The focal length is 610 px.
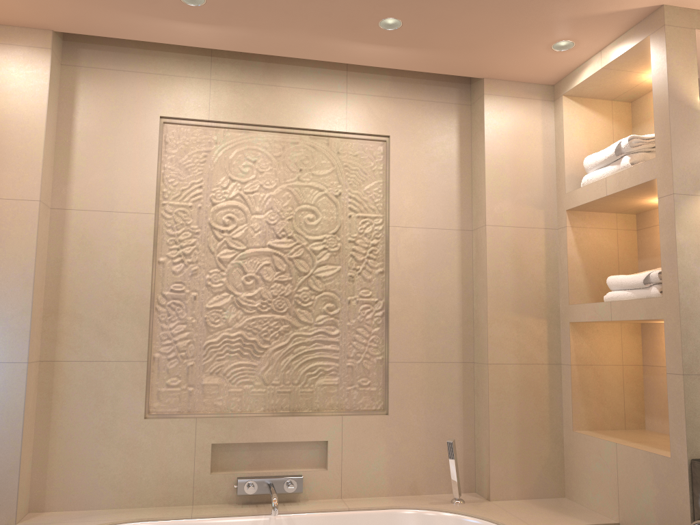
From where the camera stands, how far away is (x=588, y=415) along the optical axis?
2751mm

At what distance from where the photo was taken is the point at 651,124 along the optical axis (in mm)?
2842

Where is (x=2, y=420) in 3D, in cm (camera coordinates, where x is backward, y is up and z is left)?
(-231, -60, 132)

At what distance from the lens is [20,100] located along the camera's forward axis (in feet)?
8.05

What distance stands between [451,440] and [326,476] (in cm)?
58

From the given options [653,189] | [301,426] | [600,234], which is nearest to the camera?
[653,189]

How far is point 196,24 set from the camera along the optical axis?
8.03 feet

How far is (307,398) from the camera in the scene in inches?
108

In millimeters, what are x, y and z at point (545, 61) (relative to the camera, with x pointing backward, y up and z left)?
(-2734, 908, -880)

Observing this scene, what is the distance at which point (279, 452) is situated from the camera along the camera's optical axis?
2697 mm

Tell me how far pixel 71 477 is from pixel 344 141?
74.3 inches

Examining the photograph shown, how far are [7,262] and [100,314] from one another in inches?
16.1

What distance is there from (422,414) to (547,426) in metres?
0.58

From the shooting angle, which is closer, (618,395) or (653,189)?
(653,189)

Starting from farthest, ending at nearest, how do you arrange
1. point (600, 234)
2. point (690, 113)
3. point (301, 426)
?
point (600, 234) > point (301, 426) > point (690, 113)

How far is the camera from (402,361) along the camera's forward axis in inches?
111

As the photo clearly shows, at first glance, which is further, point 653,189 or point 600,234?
point 600,234

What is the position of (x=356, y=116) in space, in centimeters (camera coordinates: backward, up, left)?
(-291, 70, -3)

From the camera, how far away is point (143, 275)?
262 centimetres

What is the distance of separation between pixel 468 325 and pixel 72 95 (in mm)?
2073

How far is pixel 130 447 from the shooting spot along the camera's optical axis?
99.7 inches

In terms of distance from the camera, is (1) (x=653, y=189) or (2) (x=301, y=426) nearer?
(1) (x=653, y=189)

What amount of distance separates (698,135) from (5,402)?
9.14 ft
